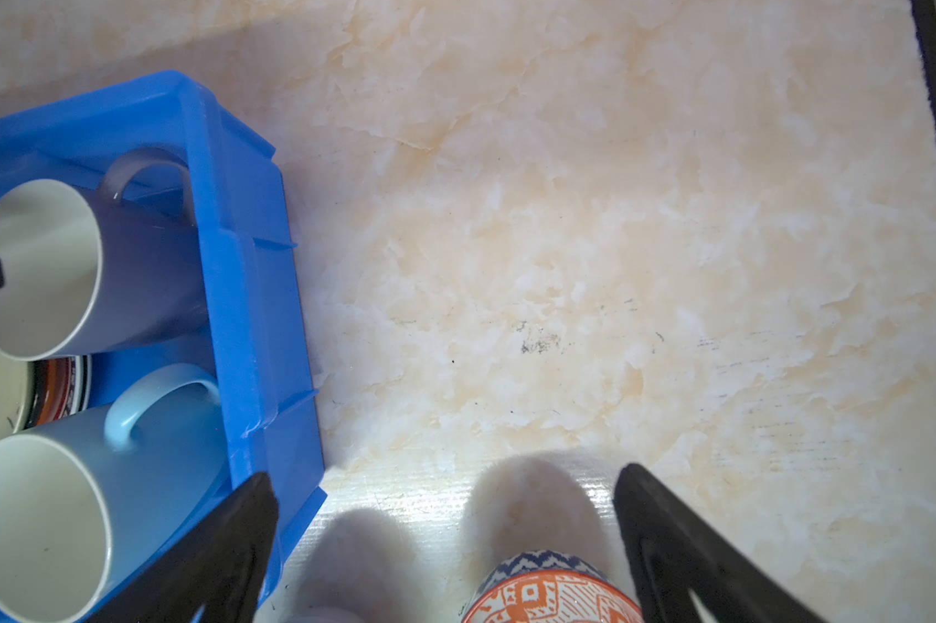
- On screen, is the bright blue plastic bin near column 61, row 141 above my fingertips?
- Yes
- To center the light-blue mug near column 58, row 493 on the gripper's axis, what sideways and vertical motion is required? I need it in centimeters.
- 20.3 centimeters left, then 9.6 centimeters down
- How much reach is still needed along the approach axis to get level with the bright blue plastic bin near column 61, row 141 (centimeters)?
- 14.7 centimeters
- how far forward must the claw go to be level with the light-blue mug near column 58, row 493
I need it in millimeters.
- 67 millimeters
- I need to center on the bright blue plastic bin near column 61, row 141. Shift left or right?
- Left
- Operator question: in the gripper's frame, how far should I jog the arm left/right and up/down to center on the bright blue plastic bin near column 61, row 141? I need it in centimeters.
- 20.3 centimeters left, then 5.9 centimeters up
